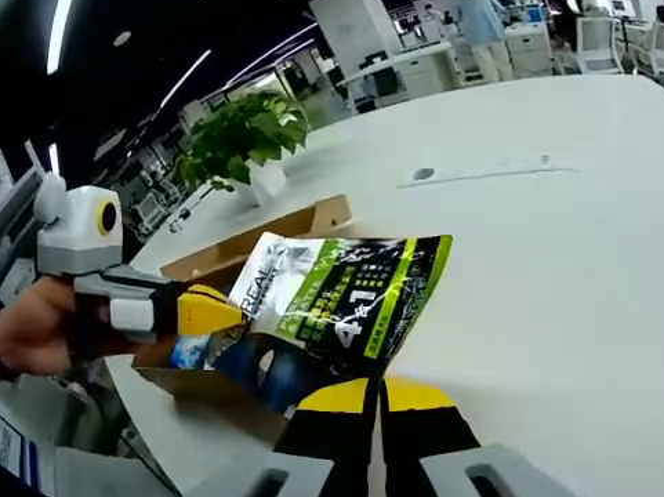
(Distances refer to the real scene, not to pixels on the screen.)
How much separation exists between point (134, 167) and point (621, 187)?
687.1cm

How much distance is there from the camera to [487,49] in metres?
1.788

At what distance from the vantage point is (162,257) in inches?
39.83

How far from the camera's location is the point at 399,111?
0.863 metres

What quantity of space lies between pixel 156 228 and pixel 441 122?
5609 millimetres

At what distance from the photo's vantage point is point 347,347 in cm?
13.6

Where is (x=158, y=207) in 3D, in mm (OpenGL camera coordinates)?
(-3435, 785, -4934)

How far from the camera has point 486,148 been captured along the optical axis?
446mm

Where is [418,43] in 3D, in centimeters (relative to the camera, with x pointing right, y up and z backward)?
(141.7, 374.0, -414.2)

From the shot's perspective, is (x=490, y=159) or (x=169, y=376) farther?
(x=490, y=159)

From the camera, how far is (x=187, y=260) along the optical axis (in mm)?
490

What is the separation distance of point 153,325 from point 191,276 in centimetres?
35.8

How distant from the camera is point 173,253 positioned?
949mm

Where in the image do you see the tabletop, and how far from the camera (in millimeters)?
(595, 243), 211 millimeters

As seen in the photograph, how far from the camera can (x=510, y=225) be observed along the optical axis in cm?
29.6

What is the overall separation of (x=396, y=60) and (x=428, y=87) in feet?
1.721

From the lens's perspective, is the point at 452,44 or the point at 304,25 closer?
the point at 452,44

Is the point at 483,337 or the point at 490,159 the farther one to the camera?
the point at 490,159
